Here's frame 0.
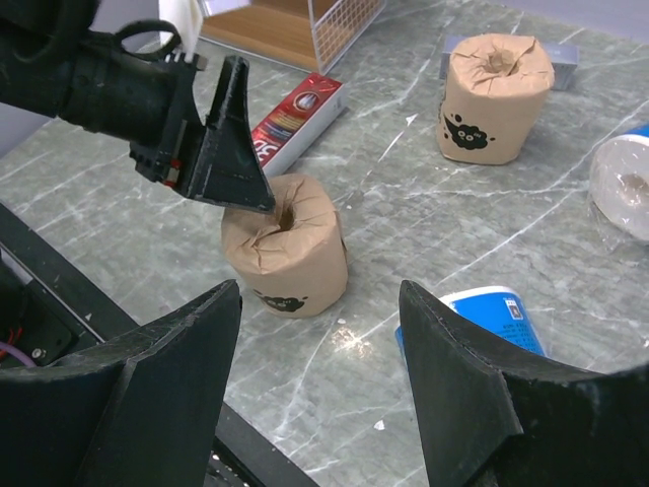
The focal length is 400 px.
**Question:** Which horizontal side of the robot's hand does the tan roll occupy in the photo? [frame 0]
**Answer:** Right.

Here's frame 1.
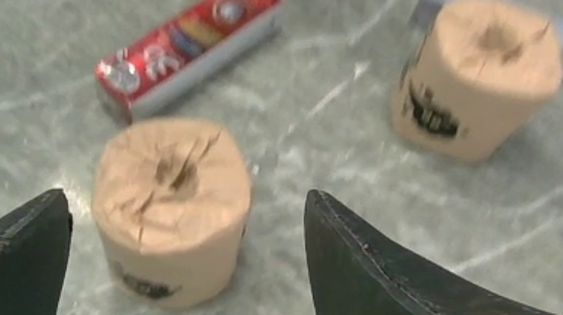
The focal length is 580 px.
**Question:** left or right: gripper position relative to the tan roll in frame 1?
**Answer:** Right.

